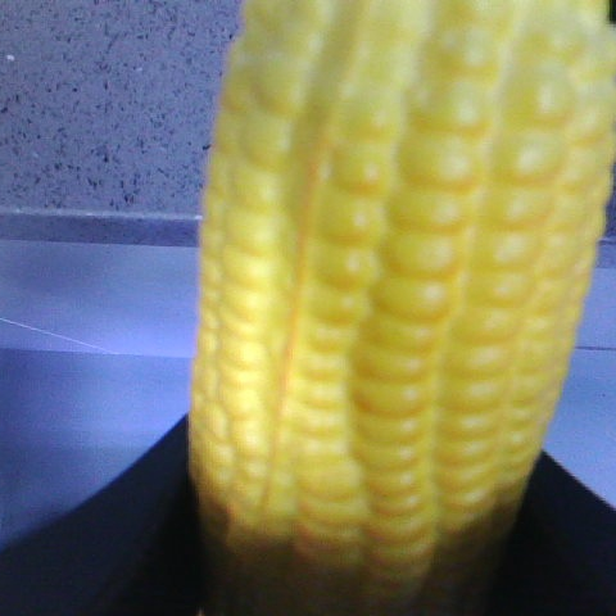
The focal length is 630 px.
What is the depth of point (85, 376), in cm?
97.4
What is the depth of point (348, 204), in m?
0.064
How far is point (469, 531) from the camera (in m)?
0.079
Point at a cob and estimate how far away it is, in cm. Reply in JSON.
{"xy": [413, 159], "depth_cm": 6.3}
